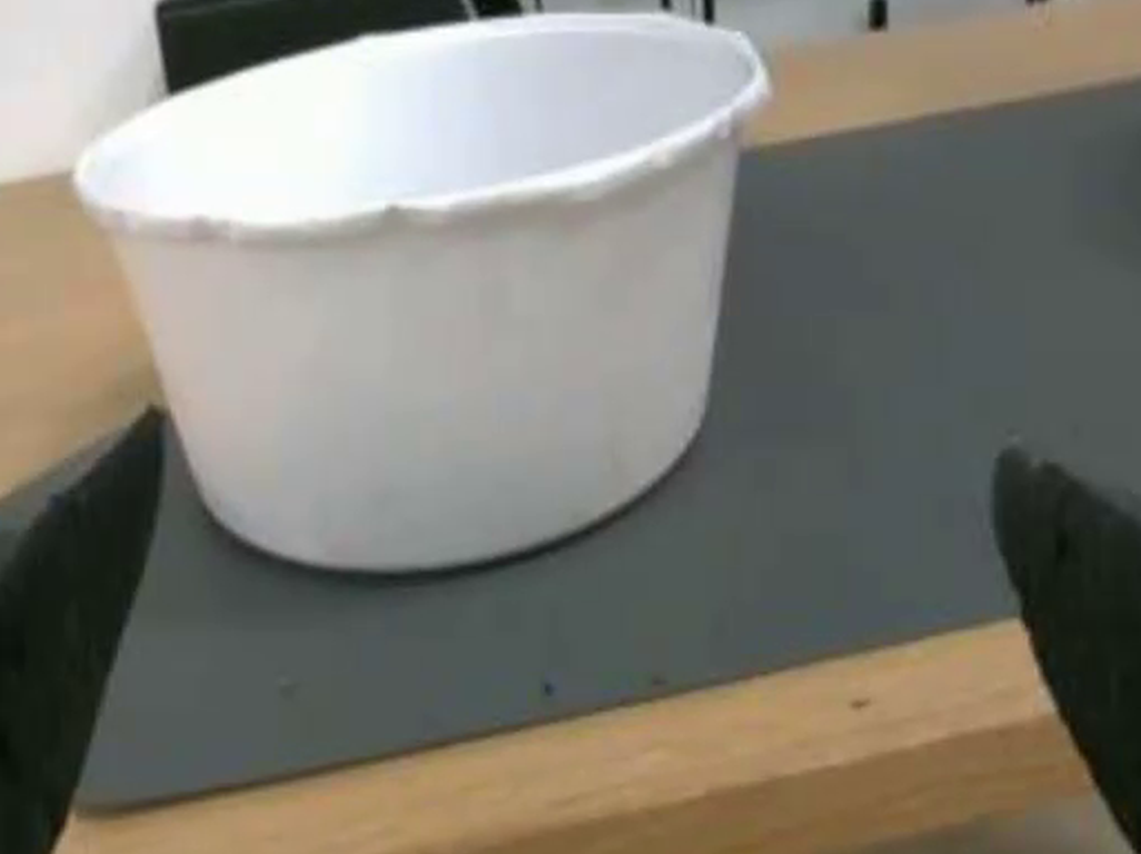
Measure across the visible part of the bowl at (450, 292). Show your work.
True size ~ 17.7 cm
Edges: (158, 374), (730, 214)
Size in the image = sqrt((730 - 158)**2 + (374 - 214)**2) = 594 px
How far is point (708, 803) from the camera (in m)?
0.252
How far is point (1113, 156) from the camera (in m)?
0.548
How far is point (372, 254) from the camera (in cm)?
27.1
